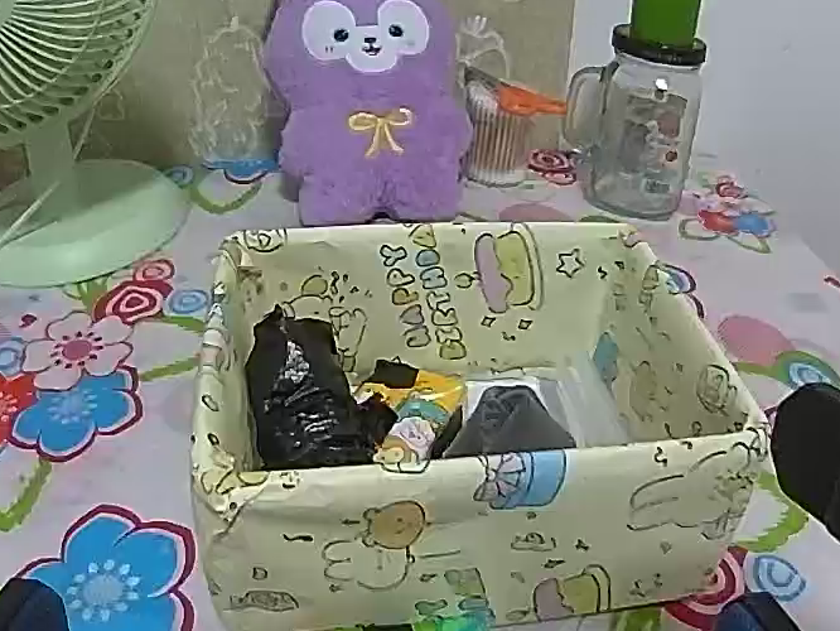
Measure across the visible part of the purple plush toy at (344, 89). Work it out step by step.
Physical size ≈ 13.1 cm
Edge pixels: (280, 100), (458, 70)
Apparent size = √((458 − 280)² + (100 − 70)²) = 181 px
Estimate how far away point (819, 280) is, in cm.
51.1
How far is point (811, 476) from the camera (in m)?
0.104
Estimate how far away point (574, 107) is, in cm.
58.3
